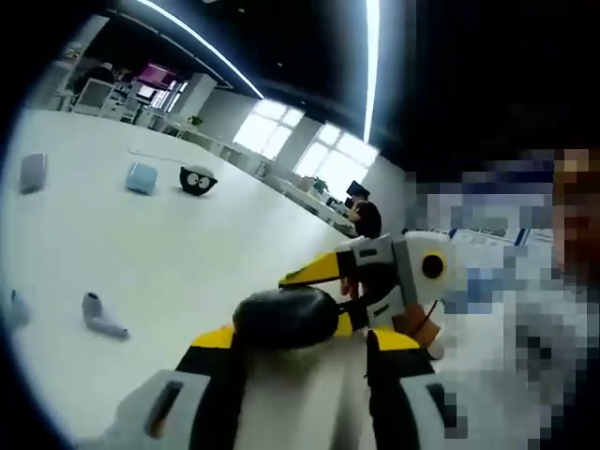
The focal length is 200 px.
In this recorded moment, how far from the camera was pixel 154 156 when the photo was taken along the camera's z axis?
1.213ft

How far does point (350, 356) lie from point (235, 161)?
5212 mm

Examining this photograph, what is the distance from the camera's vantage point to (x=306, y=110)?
172.79 inches

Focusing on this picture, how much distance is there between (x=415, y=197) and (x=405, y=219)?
633 millimetres

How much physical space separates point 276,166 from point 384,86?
10.937 ft

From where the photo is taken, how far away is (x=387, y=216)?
4.398 meters

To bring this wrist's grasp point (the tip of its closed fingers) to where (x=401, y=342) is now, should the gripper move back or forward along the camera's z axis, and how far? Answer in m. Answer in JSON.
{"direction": "back", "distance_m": 0.038}

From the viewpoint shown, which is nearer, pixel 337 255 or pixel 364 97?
pixel 337 255

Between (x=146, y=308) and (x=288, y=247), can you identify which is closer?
(x=146, y=308)

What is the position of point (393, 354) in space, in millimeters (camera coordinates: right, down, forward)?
(43, 56, 76)

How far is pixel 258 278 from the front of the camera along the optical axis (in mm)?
211

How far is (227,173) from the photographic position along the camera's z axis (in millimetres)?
679

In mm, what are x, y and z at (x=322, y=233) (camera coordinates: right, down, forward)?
(58, -14, 650)

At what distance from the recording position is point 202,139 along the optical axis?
3376 mm

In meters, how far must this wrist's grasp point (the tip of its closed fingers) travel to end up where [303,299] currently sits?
0.024

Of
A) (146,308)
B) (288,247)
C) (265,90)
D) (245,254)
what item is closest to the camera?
(146,308)

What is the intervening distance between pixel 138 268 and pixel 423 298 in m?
0.262

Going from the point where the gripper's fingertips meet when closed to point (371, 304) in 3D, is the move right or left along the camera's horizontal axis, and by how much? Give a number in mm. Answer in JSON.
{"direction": "right", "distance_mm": 63}

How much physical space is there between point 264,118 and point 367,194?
3.478 m

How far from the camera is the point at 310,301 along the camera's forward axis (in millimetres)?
107

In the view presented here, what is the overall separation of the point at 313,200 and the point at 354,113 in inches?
103.38

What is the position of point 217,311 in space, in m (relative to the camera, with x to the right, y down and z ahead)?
(-0.068, 0.057, 0.135)

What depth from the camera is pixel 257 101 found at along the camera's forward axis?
4660mm

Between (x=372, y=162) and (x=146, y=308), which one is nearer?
(x=146, y=308)

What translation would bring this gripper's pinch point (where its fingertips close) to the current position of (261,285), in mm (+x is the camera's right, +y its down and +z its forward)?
(-44, 0, 79)

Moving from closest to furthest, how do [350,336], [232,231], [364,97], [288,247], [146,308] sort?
[146,308], [350,336], [232,231], [288,247], [364,97]

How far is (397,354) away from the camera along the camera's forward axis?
7.6 centimetres
